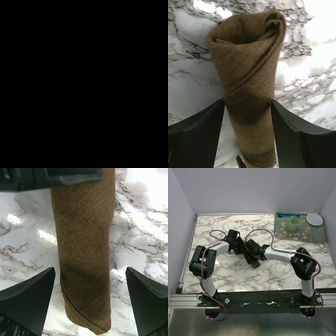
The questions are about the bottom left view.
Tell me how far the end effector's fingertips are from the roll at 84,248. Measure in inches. Roughly 1.4 in.
